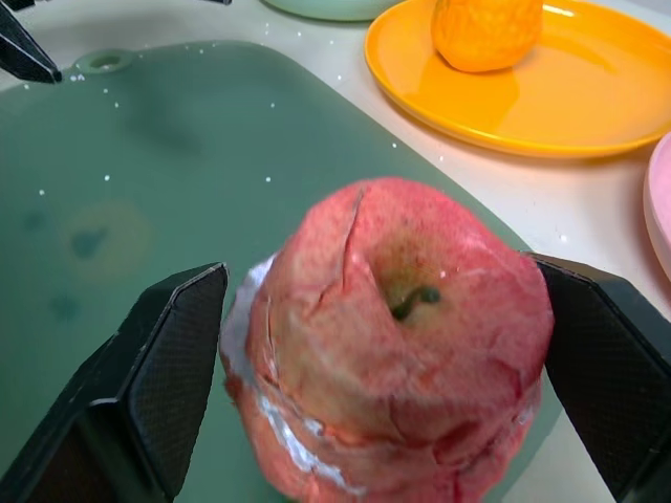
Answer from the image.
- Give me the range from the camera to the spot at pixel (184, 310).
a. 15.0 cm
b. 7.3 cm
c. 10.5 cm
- b.
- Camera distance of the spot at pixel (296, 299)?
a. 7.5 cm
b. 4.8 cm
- a.
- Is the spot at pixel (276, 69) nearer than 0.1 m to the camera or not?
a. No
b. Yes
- a.
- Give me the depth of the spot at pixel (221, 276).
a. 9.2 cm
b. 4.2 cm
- a.
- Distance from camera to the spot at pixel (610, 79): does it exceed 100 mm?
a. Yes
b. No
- a.
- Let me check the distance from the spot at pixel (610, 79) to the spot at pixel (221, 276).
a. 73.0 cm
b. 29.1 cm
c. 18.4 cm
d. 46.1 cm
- b.
